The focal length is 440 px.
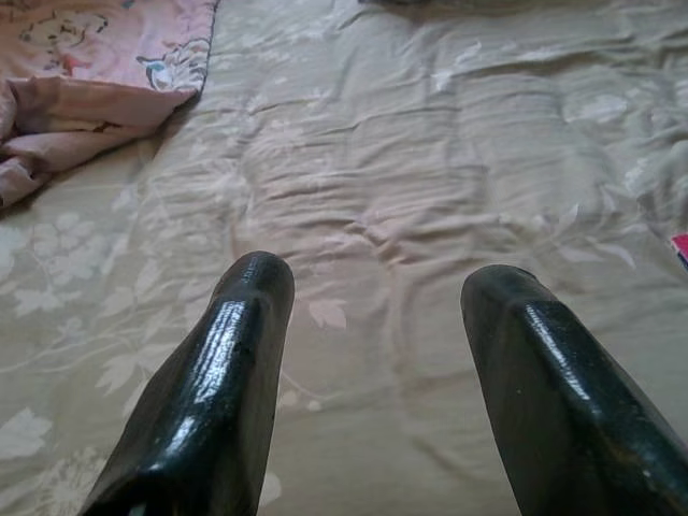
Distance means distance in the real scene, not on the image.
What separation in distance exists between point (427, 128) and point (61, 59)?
710mm

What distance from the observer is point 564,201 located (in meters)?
0.449

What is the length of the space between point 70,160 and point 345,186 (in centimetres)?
38.6

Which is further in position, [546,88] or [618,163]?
[546,88]

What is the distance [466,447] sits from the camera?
310mm

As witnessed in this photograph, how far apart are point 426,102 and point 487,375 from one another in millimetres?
584

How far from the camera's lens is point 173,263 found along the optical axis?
0.466 meters

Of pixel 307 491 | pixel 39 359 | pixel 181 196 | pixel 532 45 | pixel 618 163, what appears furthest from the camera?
pixel 532 45

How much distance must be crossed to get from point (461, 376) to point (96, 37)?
958mm

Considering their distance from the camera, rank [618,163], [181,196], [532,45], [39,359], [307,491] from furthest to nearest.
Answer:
[532,45]
[181,196]
[618,163]
[39,359]
[307,491]

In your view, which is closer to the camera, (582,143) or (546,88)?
(582,143)

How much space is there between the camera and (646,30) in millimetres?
650

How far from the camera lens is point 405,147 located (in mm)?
553

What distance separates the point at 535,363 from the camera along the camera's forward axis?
6.8 cm

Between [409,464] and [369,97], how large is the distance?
51.2cm

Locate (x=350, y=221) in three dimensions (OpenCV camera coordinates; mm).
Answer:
(7, -40, 475)

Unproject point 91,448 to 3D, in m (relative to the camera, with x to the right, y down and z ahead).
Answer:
(-0.200, 0.151, 0.341)

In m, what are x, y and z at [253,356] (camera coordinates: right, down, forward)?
(-0.014, 0.015, 0.065)

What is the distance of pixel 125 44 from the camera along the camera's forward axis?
82.8cm

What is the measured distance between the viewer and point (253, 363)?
0.212 feet

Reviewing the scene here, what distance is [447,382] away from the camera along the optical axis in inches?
13.50

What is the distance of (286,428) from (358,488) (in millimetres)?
70

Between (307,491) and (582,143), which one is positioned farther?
(582,143)
